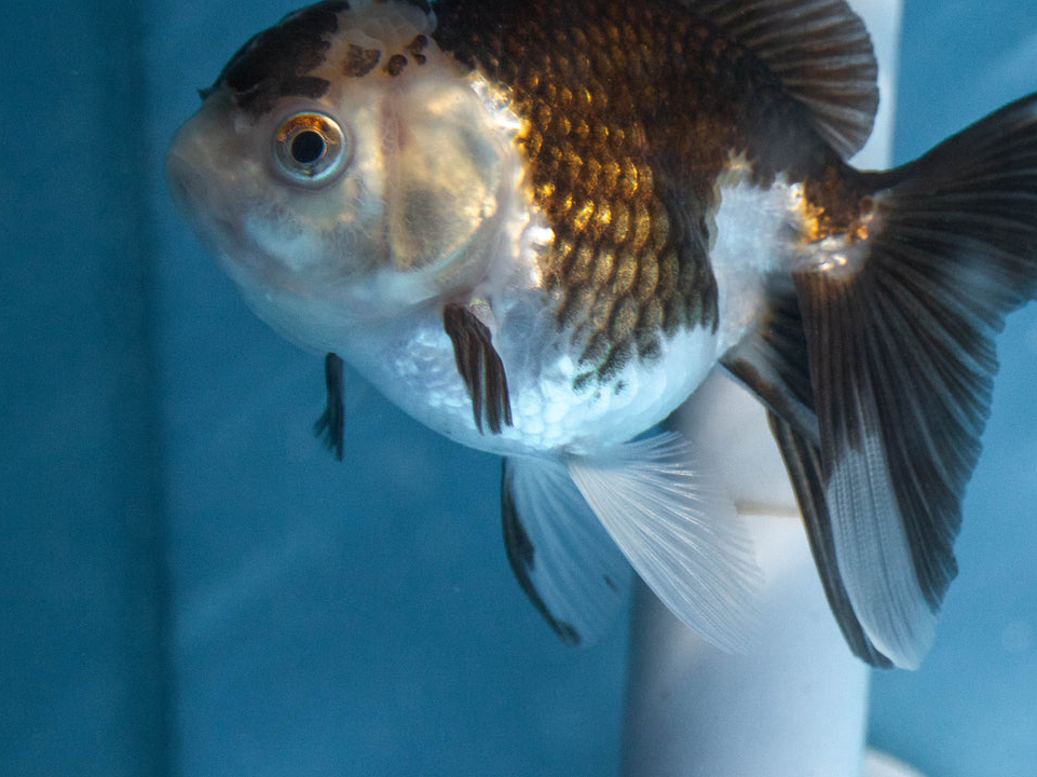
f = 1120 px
measured distance the point at (740, 244) to the goldfish located at (657, 255)	20 mm
range to the goldfish located at (657, 255)	131 mm
the point at (932, 311) ↔ the point at (316, 105) distance	82 mm
more distant of the point at (740, 244) / the point at (316, 105)	the point at (740, 244)
